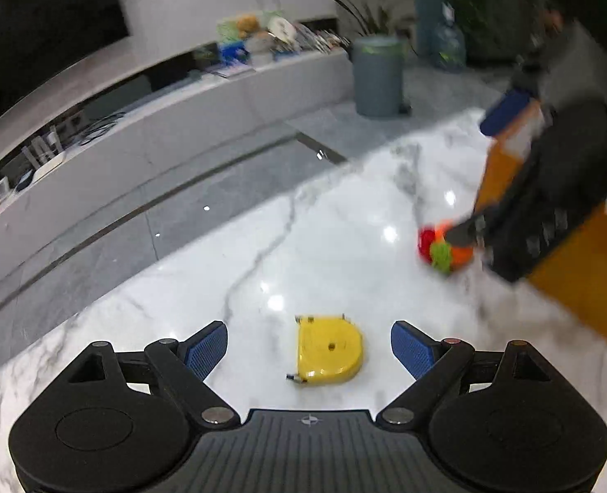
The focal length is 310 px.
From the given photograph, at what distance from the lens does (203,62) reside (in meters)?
1.167

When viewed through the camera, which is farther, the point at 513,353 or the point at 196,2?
the point at 196,2

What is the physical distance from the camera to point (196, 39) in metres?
1.063

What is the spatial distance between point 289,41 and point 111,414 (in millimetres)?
1533

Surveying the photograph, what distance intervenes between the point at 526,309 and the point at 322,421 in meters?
0.285

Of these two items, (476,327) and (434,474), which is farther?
(476,327)

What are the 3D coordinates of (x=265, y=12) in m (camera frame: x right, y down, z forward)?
(-0.184, -1.094, 1.114)

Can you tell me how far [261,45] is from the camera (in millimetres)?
1158

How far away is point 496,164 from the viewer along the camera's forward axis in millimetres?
247

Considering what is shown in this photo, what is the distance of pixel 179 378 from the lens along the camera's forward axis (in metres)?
0.074

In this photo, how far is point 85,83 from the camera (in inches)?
35.66

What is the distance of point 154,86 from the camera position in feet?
3.669

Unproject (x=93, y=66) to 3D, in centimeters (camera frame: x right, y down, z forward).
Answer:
(-88.1, -75.5, 88.3)

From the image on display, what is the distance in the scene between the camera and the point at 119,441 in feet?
0.143

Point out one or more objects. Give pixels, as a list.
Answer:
- orange box [588,266]
- yellow tape measure [329,353]
- low TV bench [144,113]
- grey bin [378,76]
- white marble table [308,257]

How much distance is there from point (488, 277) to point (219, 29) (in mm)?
1405

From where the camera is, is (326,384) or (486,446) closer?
(486,446)

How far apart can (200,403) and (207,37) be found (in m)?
1.461
